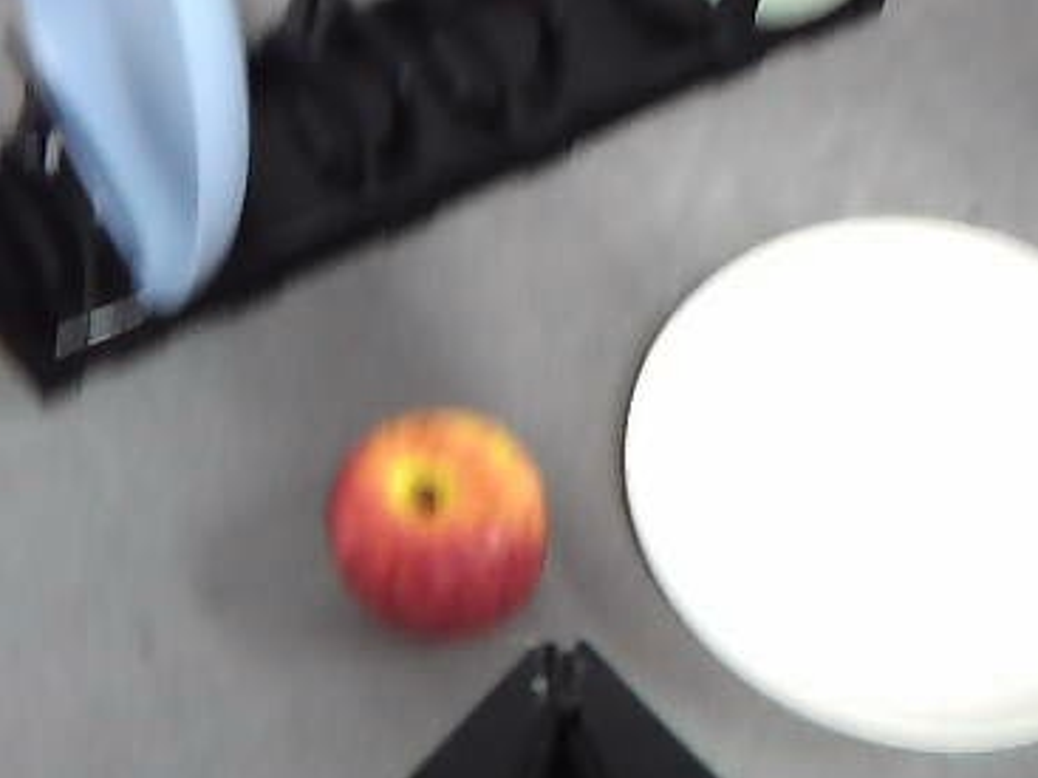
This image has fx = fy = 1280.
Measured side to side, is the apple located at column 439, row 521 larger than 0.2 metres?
no
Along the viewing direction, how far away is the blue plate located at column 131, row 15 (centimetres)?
Somewhere near 50.0 centimetres.
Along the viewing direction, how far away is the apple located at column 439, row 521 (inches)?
The apple located at column 439, row 521 sits about 15.9 inches away.
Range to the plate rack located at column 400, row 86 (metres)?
The camera is 0.492 metres from the plate rack located at column 400, row 86.
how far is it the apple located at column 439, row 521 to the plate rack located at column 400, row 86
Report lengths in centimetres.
About 18.4 centimetres apart.
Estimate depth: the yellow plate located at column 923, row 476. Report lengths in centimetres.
Roughly 46.8 centimetres from the viewpoint.
